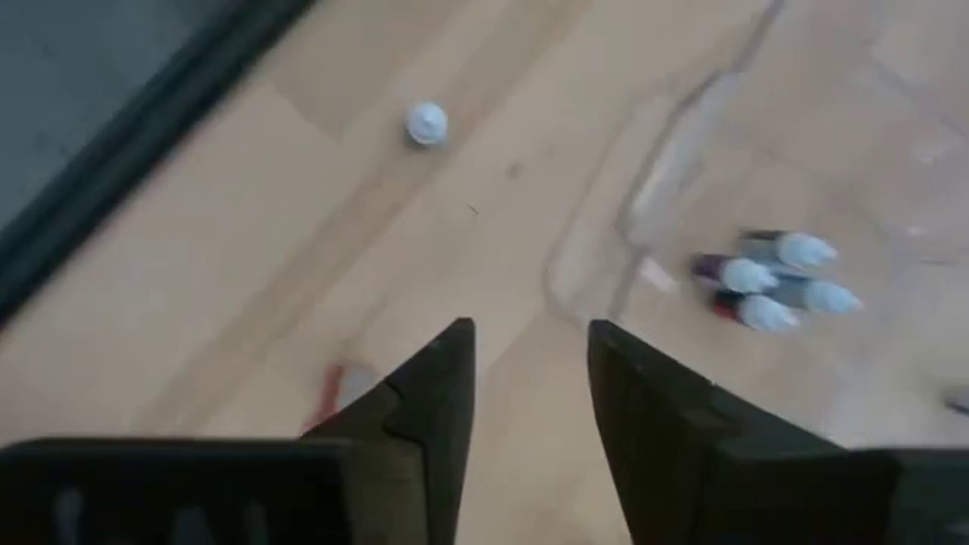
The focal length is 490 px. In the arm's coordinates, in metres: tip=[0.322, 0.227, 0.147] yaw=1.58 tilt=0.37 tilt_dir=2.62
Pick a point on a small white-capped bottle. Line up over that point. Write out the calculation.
Small white-capped bottle: pixel (785, 249)
Where the gripper would land: (448, 293)
Offset right in the picture ≈ 0.180 m
Offset up in the picture ≈ 0.024 m
Picture right, in the arm's axes = (cos(yaw), sin(yaw)) = (cos(1.58), sin(1.58)) = (-0.009, 1.000)
Picture up, in the arm's axes = (-sin(yaw), cos(yaw)) = (-1.000, -0.009)
Move = offset right × picture right + offset up × picture up = 0.180 × (-0.009, 1.000) + 0.024 × (-1.000, -0.009) = (-0.026, 0.180) m
Target = tip + move = (0.322, 0.227) + (-0.026, 0.180) = (0.296, 0.407) m
Length of the move = √((-0.026)² + 0.180²) = 0.182 m
Already lined up (within 0.02 m)? 0.182 ≥ 0.02, so no
